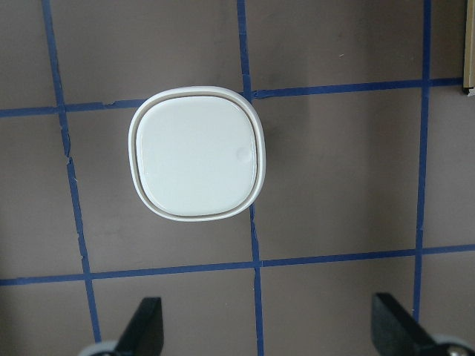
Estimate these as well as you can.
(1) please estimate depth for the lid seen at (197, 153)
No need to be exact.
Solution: 33 cm
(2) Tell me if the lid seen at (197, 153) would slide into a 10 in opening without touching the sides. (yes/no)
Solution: Yes
